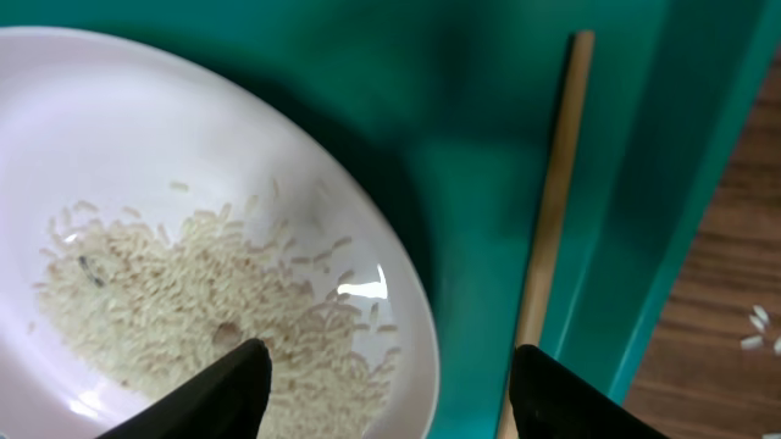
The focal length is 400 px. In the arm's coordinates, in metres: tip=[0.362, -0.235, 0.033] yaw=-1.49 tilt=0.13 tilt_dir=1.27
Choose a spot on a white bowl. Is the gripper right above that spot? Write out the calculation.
White bowl: at (123, 121)
Going straight down, the gripper lands at: (399, 298)
Offset right in the image ≈ -0.080 m
Offset up in the image ≈ 0.049 m
Image right, in the arm's axes = (cos(yaw), sin(yaw)) = (cos(-1.49), sin(-1.49)) = (0.081, -0.997)
Image up, in the arm's axes = (-sin(yaw), cos(yaw)) = (0.997, 0.081)
Move = offset right × image right + offset up × image up = -0.080 × (0.081, -0.997) + 0.049 × (0.997, 0.081) = (0.042, 0.084) m
Target = tip + move = (0.362, -0.235) + (0.042, 0.084) = (0.404, -0.151) m
Distance to move = √(0.042² + 0.084²) = 0.094 m
Lined up (within 0.02 m)? 0.094 ≥ 0.02, so no
